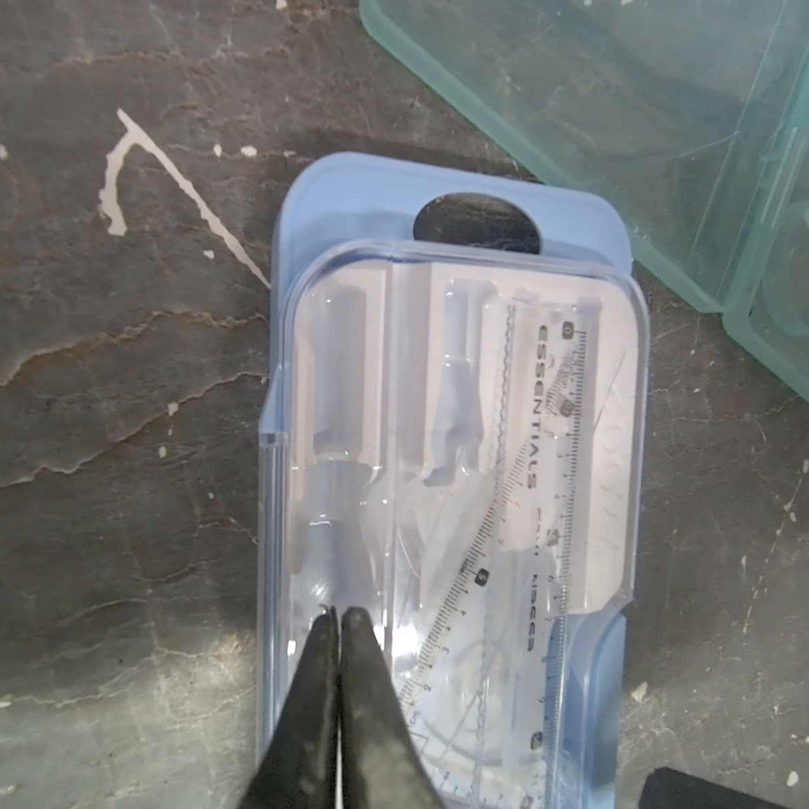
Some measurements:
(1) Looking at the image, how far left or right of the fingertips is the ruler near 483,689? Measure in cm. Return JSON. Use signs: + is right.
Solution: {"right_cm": 3.7}
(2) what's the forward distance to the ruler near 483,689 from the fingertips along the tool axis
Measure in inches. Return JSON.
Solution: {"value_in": 0.3}
